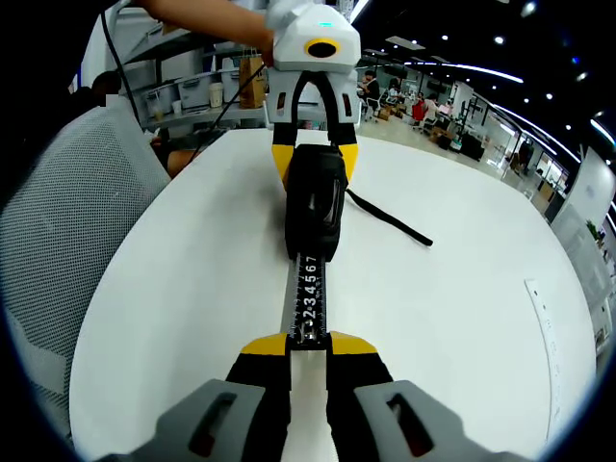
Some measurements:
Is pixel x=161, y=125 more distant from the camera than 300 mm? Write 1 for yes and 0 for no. 1
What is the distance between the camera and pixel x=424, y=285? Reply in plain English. The depth is 176 mm.
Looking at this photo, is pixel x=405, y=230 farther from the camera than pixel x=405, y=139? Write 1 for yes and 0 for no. 0
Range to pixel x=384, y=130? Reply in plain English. I'd say 3353 mm.
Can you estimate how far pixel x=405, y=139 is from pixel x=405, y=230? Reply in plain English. I'd say 3842 mm.
